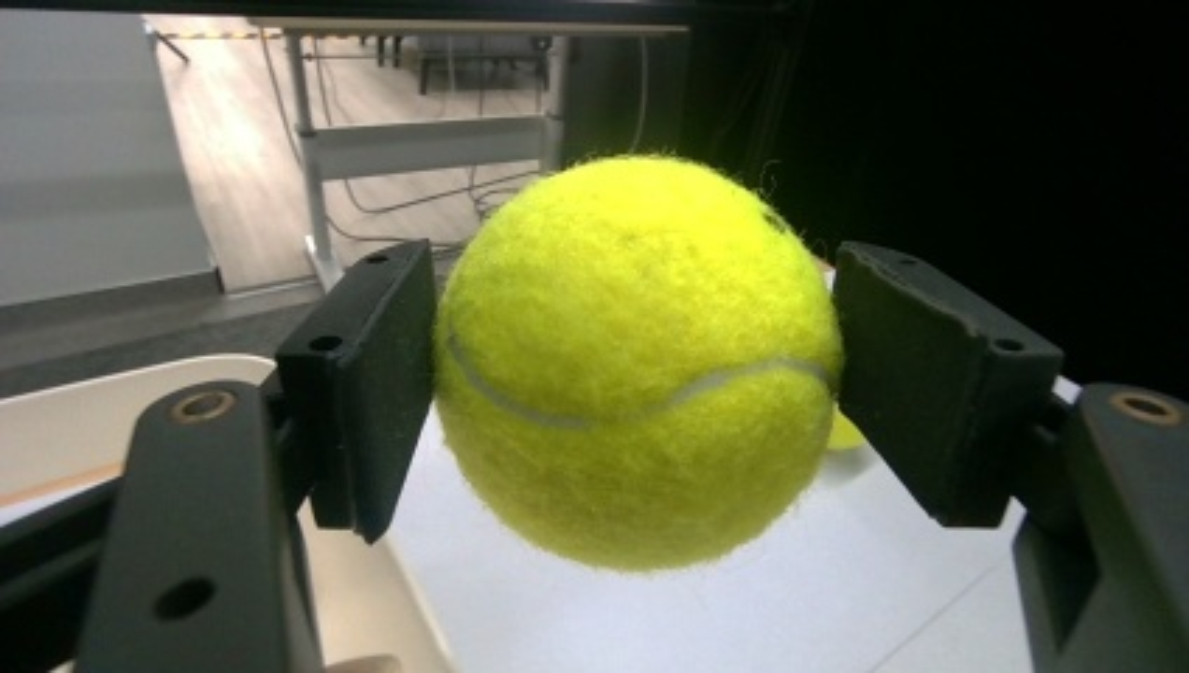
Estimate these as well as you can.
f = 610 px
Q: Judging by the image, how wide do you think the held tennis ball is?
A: It's about 6.7cm across.
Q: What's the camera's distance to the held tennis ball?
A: 8.5cm from the camera.
